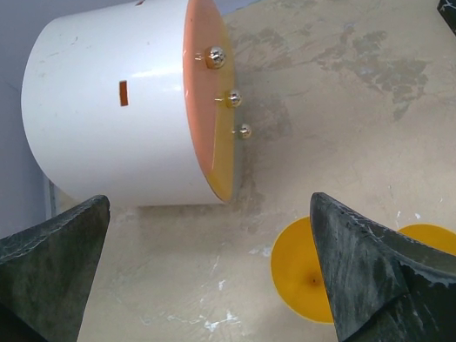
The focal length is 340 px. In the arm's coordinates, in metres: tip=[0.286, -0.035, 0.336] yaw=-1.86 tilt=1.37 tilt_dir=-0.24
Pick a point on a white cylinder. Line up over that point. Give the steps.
White cylinder: pixel (117, 129)
Spot straight below the gripper: (273, 292)
Gap right in the image ≈ -0.109 m
Gap up in the image ≈ 0.110 m
Image right, in the arm's axes = (cos(yaw), sin(yaw)) = (cos(-1.86), sin(-1.86)) = (-0.285, -0.958)
Image up, in the arm's axes = (-sin(yaw), cos(yaw)) = (0.958, -0.285)
Move = gap right × image right + gap up × image up = -0.109 × (-0.285, -0.958) + 0.110 × (0.958, -0.285) = (0.136, 0.073) m
Target = tip + move = (0.286, -0.035) + (0.136, 0.073) = (0.422, 0.038) m
Distance to move = √(0.136² + 0.073²) = 0.154 m
Lined up before the move (within 0.02 m)? 0.154 ≥ 0.02, so no
